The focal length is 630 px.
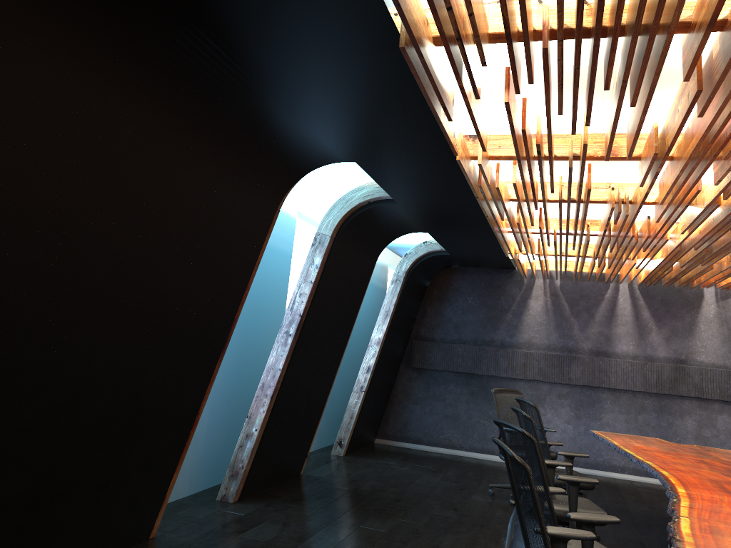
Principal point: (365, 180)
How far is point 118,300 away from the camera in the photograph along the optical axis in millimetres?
3730

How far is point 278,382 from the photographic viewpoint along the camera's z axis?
20.6ft

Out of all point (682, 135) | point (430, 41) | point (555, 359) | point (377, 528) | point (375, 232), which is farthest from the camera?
point (555, 359)

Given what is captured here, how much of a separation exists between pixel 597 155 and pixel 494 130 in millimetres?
1205

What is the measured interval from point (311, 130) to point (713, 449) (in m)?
6.09

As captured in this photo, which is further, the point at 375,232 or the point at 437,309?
the point at 437,309

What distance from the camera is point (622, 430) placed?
31.5 feet

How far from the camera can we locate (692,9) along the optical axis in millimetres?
2736

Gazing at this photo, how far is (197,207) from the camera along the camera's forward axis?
4.20m

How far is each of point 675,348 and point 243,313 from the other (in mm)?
6766

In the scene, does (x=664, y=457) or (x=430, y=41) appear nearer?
(x=430, y=41)

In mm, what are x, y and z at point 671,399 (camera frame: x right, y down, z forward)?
(4652, 3334, 9521)

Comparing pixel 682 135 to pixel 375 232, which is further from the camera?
pixel 375 232

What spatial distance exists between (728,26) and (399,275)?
7.28 m

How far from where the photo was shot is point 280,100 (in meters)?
3.96

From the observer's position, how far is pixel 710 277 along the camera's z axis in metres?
8.47

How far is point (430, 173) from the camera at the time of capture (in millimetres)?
5229

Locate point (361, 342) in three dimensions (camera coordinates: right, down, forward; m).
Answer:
(-0.07, 2.97, 11.43)

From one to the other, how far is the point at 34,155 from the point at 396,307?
722 centimetres

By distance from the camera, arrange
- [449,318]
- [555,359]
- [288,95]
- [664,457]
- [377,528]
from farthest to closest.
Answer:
[449,318] → [555,359] → [664,457] → [377,528] → [288,95]

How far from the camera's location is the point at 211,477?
6.57 meters

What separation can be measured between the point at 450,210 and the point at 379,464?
4.26m

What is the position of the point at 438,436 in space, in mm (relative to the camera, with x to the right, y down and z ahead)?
(1208, 4232, 10336)
